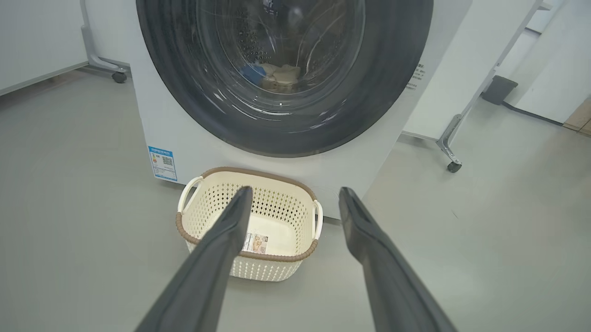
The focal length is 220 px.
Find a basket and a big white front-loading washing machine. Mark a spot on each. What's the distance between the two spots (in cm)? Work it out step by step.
Basket: at (284, 234), depth ~ 62.4 cm
Big white front-loading washing machine: at (280, 82), depth ~ 50.5 cm
Difference across the image ~ 38.2 cm
Depth difference = 62.4 - 50.5 = 11.9 cm
Distance = sqrt(difference across the image**2 + depth difference**2) = sqrt(38.2**2 + 11.9**2) = 40.0 cm
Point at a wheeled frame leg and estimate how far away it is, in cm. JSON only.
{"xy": [454, 166], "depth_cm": 111.3}
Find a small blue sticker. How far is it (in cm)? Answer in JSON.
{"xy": [160, 156], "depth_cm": 60.0}
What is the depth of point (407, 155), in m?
1.155
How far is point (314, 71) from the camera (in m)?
0.464
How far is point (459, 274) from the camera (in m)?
0.640
